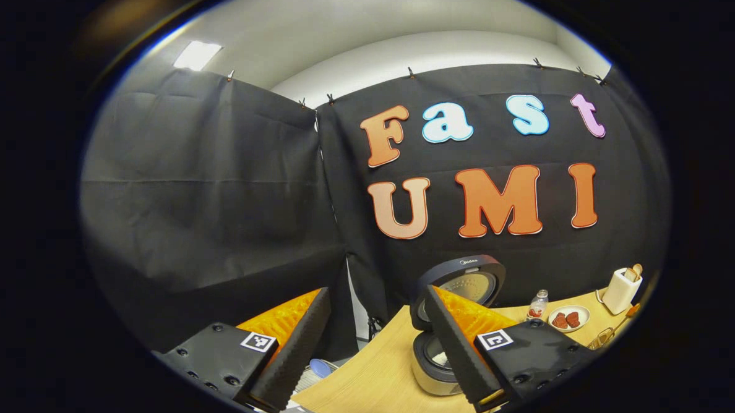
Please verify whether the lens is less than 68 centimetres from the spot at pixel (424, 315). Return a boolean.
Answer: True
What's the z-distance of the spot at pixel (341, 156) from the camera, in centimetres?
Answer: 107.7 centimetres
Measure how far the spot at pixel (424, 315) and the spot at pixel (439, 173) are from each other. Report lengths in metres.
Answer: 0.628 metres
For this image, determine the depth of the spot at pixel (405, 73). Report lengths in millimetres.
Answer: 866 millimetres
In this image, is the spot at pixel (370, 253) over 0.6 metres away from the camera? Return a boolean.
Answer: True
